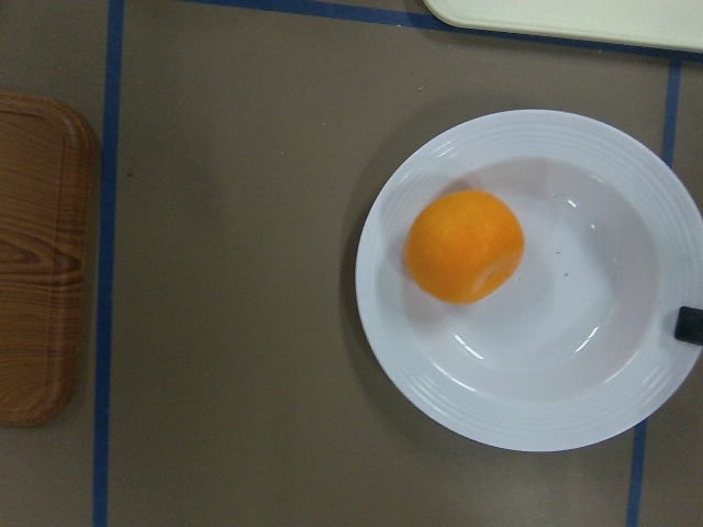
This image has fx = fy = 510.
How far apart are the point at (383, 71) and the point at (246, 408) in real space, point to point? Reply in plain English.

About 26.1 centimetres, straight-line.

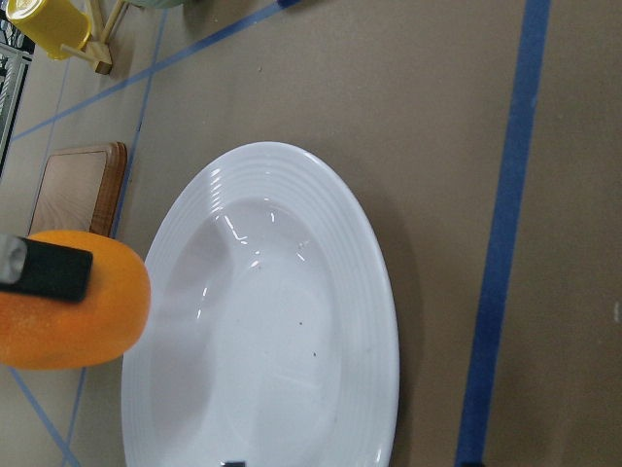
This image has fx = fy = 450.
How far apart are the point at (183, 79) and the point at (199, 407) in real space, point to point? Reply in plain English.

About 28.9 centimetres, straight-line.

